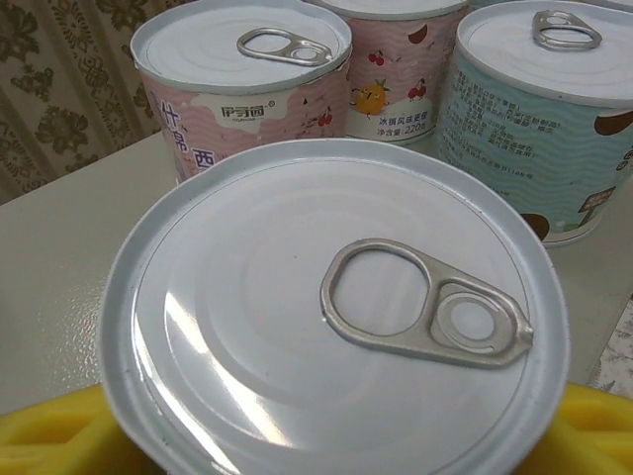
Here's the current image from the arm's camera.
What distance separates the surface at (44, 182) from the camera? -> 22.1 in.
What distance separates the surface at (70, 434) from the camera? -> 2.8 in.
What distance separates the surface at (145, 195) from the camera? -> 6.7 in.
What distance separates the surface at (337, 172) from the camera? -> 3.5 in.
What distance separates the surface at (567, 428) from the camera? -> 2.4 in.
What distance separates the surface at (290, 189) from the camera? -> 3.3 in.
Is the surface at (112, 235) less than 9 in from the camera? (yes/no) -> Yes.
